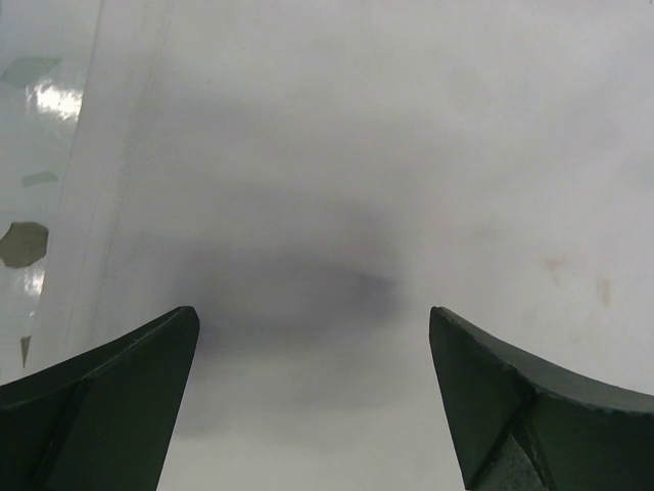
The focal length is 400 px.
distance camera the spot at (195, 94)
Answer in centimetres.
About 13.8 cm.
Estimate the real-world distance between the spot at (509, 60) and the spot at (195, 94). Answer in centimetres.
About 12.3 cm.
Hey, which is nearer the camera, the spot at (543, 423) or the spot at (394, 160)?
The spot at (543, 423).
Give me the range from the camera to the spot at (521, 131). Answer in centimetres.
About 16.8 cm.
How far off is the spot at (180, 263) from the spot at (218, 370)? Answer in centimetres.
About 4.8 cm.
